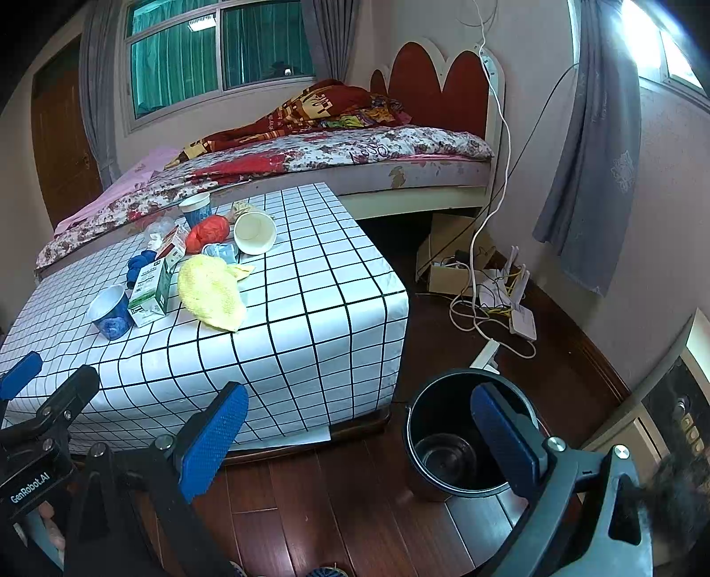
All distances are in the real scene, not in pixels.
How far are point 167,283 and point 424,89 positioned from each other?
4.889ft

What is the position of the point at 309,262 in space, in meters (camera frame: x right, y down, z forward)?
(-0.069, -0.063, 0.387)

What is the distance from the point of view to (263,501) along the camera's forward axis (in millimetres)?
483

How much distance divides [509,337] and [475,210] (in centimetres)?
57.2

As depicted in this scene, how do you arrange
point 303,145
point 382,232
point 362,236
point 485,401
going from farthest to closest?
1. point 382,232
2. point 303,145
3. point 362,236
4. point 485,401

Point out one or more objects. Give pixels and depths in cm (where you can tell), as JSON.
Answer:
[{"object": "router", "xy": [522, 322], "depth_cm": 81.6}, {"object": "cardboard box", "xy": [448, 249], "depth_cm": 112.1}, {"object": "curtain", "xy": [586, 178]}, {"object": "black bin", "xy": [457, 440], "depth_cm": 58.0}]

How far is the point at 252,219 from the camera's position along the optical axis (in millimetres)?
391

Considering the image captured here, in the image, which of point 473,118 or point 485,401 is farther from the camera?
point 473,118

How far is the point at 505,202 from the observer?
95.6 cm

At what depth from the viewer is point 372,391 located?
43.6 cm

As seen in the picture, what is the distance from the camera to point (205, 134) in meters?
1.549

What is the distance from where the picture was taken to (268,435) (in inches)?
17.50

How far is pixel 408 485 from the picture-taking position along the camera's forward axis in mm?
512

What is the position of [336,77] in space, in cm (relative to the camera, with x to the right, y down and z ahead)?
(-16.1, -176.8, 155.2)

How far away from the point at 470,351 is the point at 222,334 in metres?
0.726

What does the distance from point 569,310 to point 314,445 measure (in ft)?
3.075

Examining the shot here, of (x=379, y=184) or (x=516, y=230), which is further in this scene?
(x=516, y=230)

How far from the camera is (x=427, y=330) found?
870 millimetres
